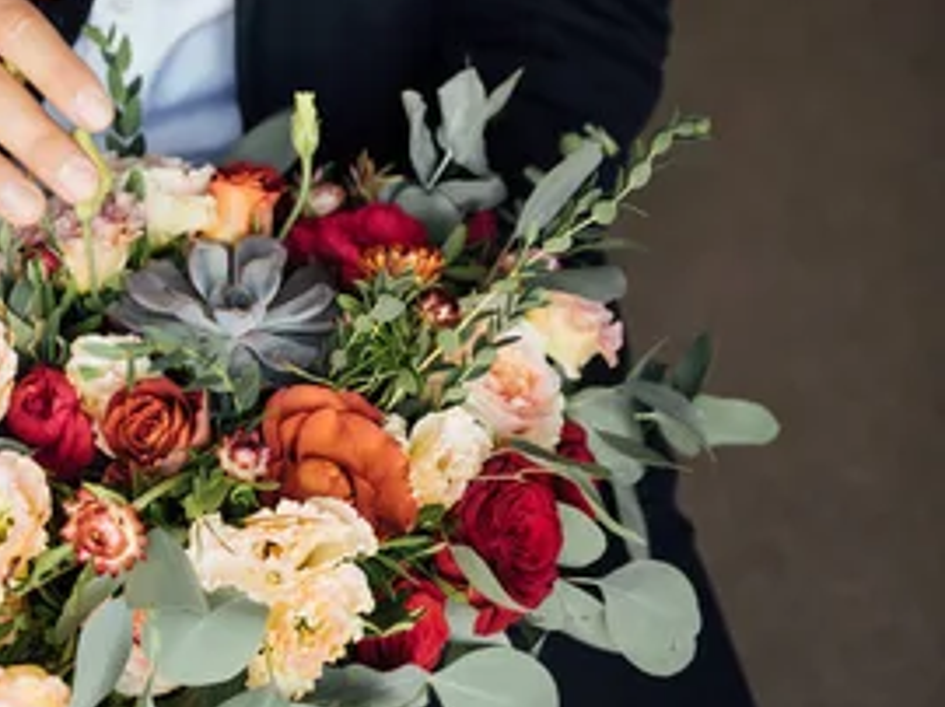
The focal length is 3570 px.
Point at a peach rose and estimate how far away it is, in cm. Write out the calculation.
Position in the image: (278, 547)
Endpoints: (194, 565), (372, 530)
Span in pixels = sqrt((372 - 194)^2 + (565 - 530)^2) = 181 px
Actual span: about 6.5 cm
Distance = focal length * actual span / span in pixels = 3570 * 6.5 / 181 = 128.2 cm
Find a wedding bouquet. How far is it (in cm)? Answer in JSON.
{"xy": [201, 491], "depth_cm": 130.5}
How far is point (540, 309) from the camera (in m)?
1.389
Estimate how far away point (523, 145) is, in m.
1.645
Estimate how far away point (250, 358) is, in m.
1.356
